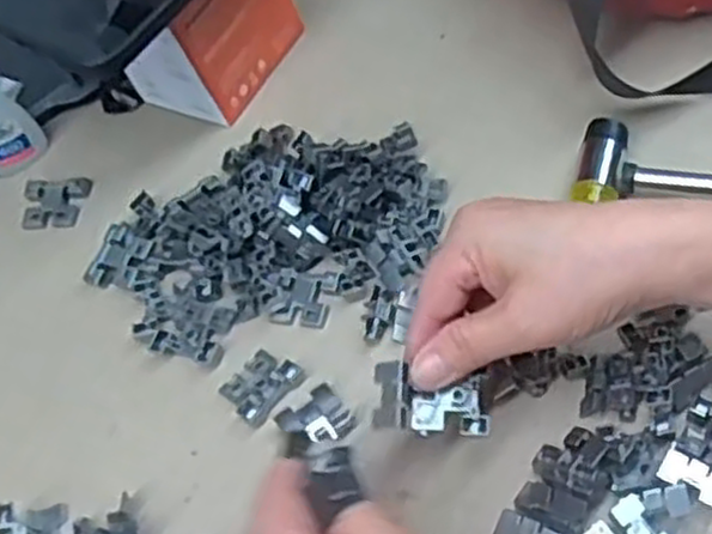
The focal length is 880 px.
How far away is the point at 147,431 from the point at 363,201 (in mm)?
145

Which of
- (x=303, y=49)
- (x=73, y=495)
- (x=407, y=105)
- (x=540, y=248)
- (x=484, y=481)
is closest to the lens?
(x=540, y=248)

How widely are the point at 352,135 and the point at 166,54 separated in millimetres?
103

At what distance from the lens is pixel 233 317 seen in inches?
18.09

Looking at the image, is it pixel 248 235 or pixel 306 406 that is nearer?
pixel 306 406

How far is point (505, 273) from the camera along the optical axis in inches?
12.96

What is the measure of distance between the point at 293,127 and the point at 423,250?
5.06 inches

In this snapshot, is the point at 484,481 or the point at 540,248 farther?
the point at 484,481

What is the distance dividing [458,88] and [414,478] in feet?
0.75

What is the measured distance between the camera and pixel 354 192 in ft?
1.51

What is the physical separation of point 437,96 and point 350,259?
0.12m

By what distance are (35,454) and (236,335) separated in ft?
0.33

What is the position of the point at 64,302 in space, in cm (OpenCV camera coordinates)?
(-14.0, 1.8, 49.9)

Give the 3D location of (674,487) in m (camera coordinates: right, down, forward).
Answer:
(0.125, 0.088, 0.330)

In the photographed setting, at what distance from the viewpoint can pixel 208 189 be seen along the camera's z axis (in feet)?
1.67

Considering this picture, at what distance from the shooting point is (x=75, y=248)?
518mm

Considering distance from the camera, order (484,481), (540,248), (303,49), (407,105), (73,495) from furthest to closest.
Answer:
(303,49), (407,105), (73,495), (484,481), (540,248)

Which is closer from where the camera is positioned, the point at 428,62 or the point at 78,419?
the point at 78,419

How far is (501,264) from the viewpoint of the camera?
330 mm

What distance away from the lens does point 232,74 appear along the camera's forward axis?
1.743 feet

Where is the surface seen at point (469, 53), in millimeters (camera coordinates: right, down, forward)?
(68, -126, 520)

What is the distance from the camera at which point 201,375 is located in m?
0.45

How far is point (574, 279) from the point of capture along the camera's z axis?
31.4 cm
